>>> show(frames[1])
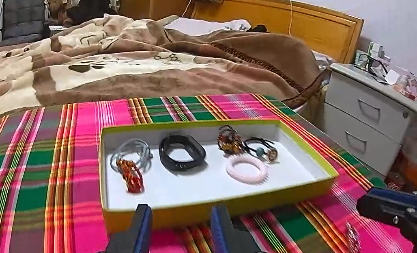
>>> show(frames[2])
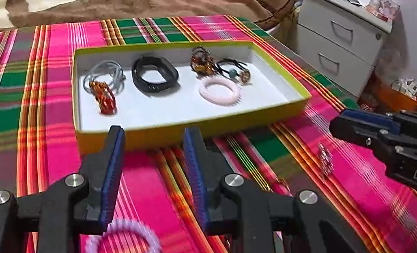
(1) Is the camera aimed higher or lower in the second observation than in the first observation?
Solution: lower
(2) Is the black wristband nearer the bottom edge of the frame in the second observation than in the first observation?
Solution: no
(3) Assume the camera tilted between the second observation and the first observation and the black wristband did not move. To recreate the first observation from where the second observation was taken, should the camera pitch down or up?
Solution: up
